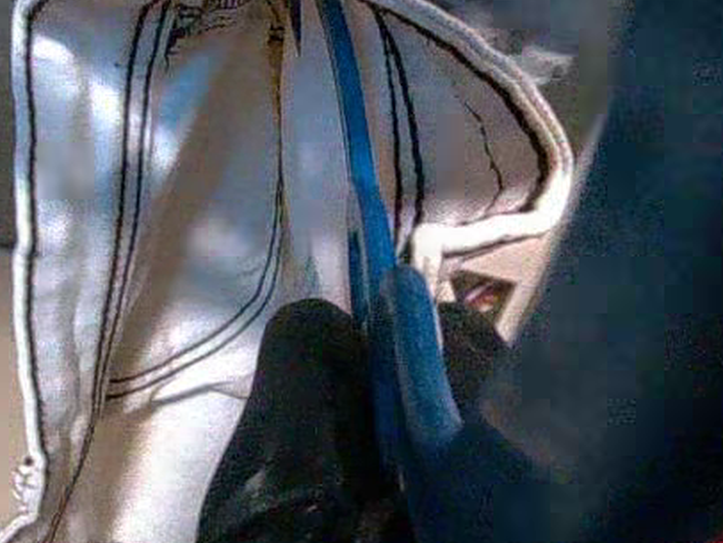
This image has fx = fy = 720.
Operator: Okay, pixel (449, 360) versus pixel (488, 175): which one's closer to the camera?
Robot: pixel (449, 360)
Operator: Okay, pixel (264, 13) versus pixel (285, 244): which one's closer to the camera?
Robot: pixel (264, 13)
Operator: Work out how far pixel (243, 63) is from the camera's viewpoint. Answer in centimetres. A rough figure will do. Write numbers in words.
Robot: eleven centimetres
